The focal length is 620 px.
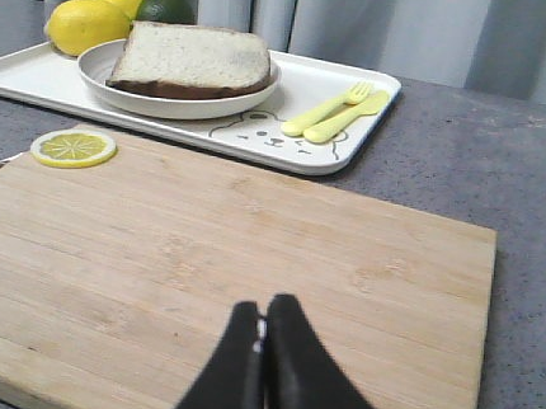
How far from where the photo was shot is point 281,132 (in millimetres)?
556

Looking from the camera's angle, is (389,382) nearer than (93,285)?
Yes

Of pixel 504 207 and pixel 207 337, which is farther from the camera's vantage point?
pixel 504 207

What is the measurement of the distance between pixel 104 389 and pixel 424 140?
39.7 centimetres

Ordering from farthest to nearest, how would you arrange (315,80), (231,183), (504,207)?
(315,80) → (504,207) → (231,183)

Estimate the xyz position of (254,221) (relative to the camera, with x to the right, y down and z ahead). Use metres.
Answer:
(-0.012, 0.011, 0.394)

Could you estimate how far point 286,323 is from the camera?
0.333 feet

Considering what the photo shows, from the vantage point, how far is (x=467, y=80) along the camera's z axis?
0.733m

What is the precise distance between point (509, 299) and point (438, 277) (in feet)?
0.167

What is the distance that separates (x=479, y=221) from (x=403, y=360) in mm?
188

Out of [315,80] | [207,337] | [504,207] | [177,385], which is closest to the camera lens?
[177,385]

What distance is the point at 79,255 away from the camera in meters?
0.346

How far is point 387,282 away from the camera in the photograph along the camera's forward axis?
0.352 metres

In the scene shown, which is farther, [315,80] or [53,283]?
[315,80]

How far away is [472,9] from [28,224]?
0.536m

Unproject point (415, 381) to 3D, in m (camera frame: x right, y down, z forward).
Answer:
(0.065, 0.080, 0.290)

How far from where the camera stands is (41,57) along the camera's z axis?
66.6cm

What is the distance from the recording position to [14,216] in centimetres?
37.4

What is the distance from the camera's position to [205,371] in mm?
88

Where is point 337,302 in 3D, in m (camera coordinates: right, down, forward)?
(0.034, 0.052, 0.332)

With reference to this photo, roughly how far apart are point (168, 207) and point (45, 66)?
1.113ft

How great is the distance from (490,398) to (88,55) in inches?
18.79

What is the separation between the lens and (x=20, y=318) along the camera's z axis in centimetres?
30.0
